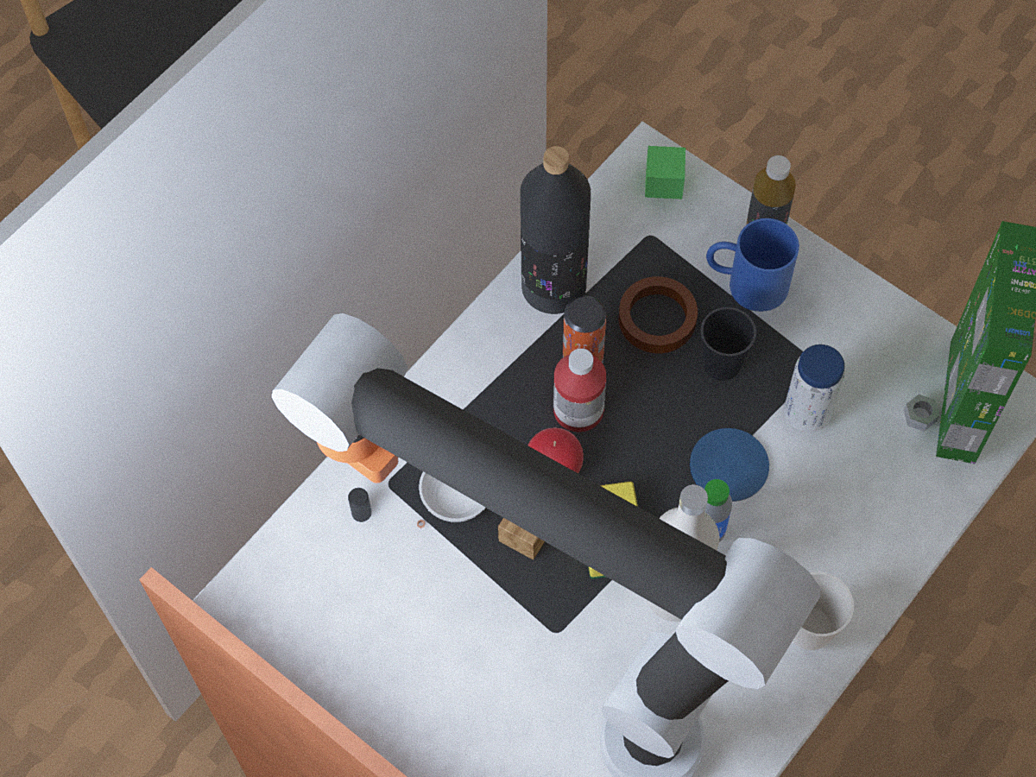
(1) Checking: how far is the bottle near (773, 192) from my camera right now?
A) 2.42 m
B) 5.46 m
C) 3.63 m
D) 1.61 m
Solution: A) 2.42 m
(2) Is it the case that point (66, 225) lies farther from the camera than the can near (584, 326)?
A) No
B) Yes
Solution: A) No
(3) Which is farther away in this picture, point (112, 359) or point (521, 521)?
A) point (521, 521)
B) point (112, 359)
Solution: B) point (112, 359)
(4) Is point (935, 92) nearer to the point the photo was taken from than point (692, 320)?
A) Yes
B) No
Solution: B) No
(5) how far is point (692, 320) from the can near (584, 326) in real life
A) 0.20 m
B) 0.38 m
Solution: A) 0.20 m
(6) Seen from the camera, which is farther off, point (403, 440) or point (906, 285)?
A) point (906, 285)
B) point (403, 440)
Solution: A) point (906, 285)
